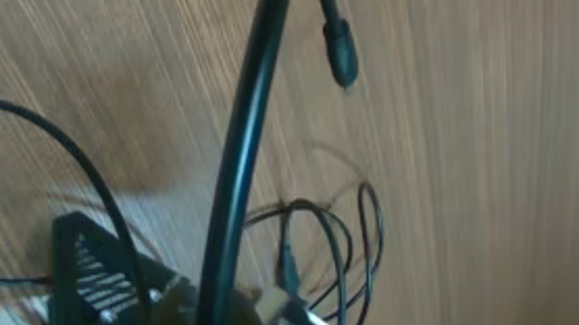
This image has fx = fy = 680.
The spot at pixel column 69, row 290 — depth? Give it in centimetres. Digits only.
29.9
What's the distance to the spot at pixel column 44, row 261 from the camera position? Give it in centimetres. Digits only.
35.2
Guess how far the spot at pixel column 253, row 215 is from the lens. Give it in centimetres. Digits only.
43.7
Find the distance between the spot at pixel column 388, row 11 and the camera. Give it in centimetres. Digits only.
43.0
